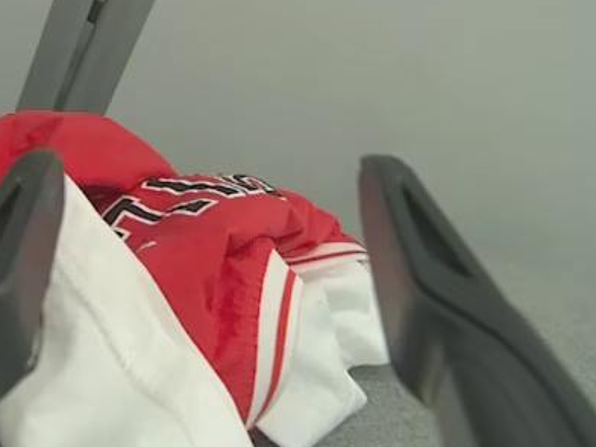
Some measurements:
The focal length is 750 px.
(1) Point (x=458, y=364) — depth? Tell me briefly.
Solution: In this image, the depth of point (x=458, y=364) is roughly 8.1 cm.
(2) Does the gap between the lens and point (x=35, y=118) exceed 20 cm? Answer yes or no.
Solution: Yes
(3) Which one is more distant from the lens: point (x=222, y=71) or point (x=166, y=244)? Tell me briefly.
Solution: Of point (x=222, y=71) and point (x=166, y=244), the more distant from the viewpoint is point (x=222, y=71).
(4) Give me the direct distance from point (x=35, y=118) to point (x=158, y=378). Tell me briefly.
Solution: A straight line from point (x=35, y=118) to point (x=158, y=378) would be 15.2 cm long.
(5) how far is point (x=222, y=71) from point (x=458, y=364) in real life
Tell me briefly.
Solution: The real-world distance between point (x=458, y=364) and point (x=222, y=71) is approximately 61.6 cm.
